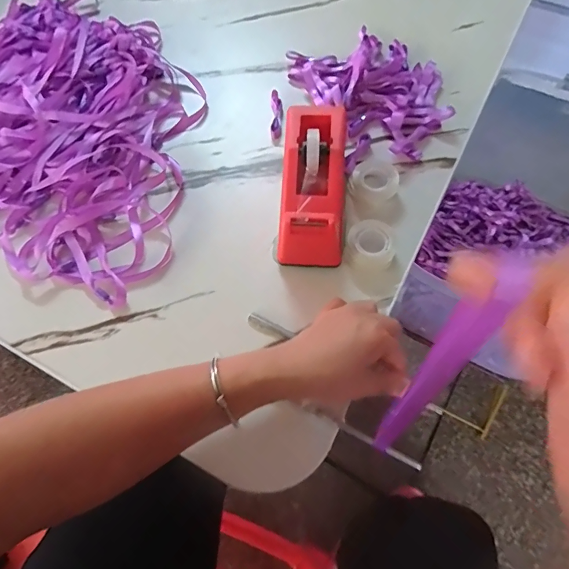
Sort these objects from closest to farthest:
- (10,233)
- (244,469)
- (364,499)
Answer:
1. (244,469)
2. (10,233)
3. (364,499)

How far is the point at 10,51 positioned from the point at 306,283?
1.683 ft

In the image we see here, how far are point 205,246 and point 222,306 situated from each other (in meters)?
0.070

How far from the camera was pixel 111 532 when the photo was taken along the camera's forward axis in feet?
1.501

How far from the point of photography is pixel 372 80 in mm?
493

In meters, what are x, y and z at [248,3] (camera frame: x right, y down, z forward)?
(-0.055, -0.436, 0.633)

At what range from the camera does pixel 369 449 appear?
98.2cm

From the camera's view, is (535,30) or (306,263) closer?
(306,263)

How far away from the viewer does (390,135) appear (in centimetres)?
47.4

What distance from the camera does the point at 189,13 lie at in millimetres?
606

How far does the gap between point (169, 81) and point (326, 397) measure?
442mm

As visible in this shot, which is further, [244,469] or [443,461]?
[443,461]

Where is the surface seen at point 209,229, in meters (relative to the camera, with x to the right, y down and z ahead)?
(-0.078, -0.058, 0.426)

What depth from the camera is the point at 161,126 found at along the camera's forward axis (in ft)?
1.612

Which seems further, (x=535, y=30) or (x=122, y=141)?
(x=535, y=30)

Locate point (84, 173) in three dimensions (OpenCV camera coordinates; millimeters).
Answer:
(-222, -123, 453)

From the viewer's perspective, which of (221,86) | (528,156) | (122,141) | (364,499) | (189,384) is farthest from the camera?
(528,156)

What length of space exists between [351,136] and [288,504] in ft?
2.816

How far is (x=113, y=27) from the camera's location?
533 millimetres

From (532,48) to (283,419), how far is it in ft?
5.202

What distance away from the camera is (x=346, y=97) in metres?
0.479

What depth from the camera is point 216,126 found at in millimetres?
494

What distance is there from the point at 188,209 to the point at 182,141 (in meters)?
0.104
